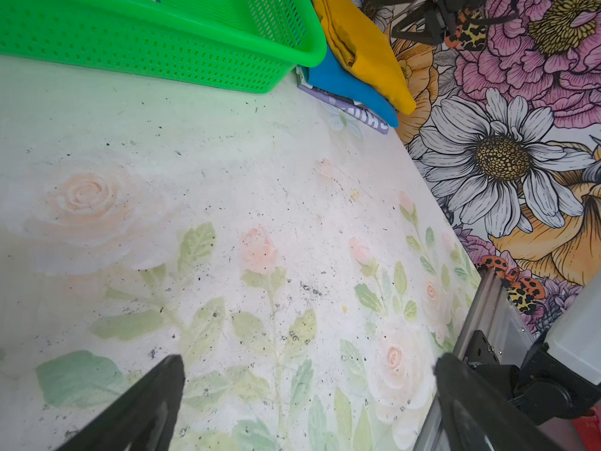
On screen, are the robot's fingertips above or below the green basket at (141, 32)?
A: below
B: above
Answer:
A: below
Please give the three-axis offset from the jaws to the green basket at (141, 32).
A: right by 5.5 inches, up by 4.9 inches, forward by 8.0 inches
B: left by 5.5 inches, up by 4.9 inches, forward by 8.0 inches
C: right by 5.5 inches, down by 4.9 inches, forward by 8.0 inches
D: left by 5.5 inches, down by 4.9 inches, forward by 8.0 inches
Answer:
B: left by 5.5 inches, up by 4.9 inches, forward by 8.0 inches
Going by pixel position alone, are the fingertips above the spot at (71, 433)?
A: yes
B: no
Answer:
A: yes
